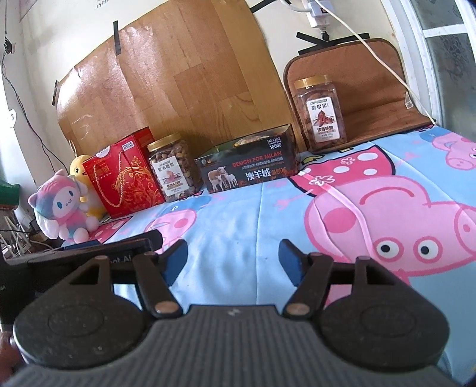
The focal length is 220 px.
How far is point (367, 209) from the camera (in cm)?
22.7
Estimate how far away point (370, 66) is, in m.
0.436
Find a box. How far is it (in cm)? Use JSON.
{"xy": [248, 169], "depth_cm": 42.5}
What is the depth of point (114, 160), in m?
0.506
